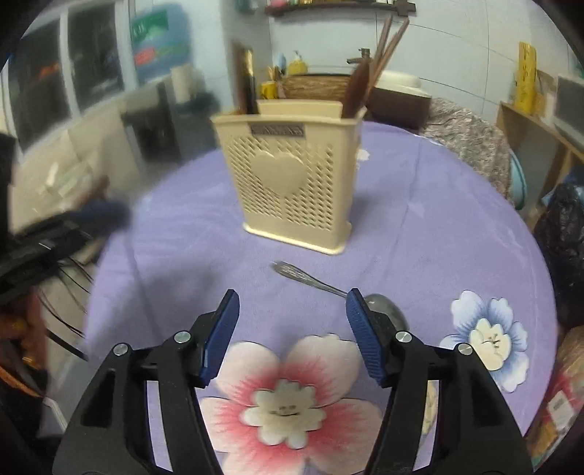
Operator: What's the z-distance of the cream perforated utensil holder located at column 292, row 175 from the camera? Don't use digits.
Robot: Two hundred four millimetres.
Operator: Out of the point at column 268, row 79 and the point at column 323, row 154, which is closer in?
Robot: The point at column 323, row 154.
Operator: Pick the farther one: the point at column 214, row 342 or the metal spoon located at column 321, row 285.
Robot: The metal spoon located at column 321, row 285.
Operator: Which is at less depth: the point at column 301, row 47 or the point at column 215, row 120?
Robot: The point at column 215, row 120.
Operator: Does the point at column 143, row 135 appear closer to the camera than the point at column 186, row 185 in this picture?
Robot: No.
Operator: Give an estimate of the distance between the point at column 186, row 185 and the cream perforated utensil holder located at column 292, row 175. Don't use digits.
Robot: Two hundred ninety-eight millimetres.
